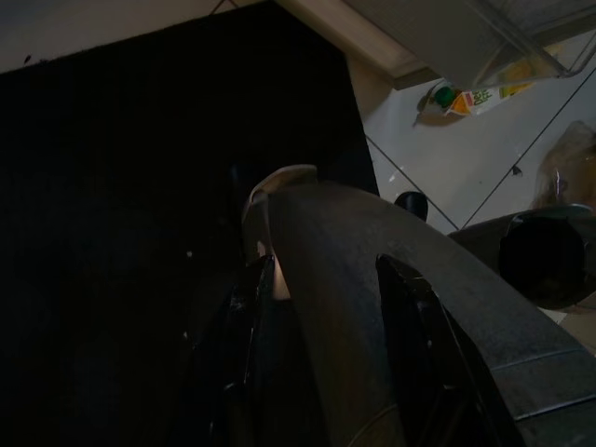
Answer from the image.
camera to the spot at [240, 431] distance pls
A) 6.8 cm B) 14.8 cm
A
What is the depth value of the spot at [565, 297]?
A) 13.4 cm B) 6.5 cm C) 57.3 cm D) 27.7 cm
D
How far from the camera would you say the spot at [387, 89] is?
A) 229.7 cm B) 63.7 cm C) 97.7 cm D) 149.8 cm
B
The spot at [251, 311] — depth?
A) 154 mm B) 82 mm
B
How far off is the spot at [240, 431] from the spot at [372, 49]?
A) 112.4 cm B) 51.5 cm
B
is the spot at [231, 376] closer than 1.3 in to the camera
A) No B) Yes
A
